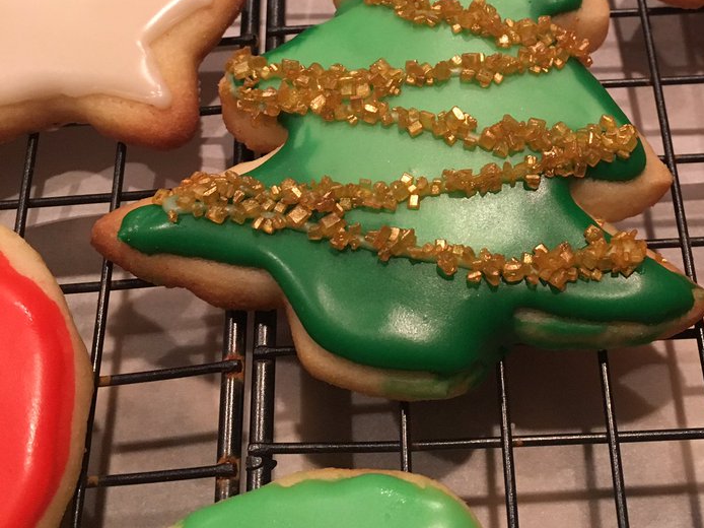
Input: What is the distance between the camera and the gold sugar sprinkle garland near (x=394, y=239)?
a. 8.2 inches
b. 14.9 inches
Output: a.
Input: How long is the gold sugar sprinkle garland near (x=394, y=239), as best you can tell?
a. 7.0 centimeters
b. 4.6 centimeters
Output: a.
